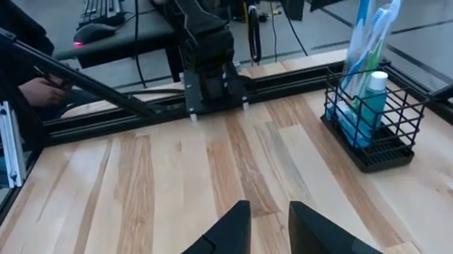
[request] Where would you grab the blue bottle at column 374, row 97, its right or left side, to pull it out toward the nearest side edge of the image?
A) left
B) right
[reply] B
[request] Hit the basket at column 374, row 148 from its right side, as seen in the image: would it move toward the picture's middle?
A) no
B) yes
[reply] B
[request] Suppose the blue bottle at column 374, row 97 and a cup placed at the exact middle of the image trade positions. Which way does the blue bottle at column 374, row 97 travel, left or right?
A) right
B) left
[reply] B
[request] Poking the basket at column 374, row 148 so it moves away from the image's vertical centre line: left or right side?
A) right
B) left
[reply] B
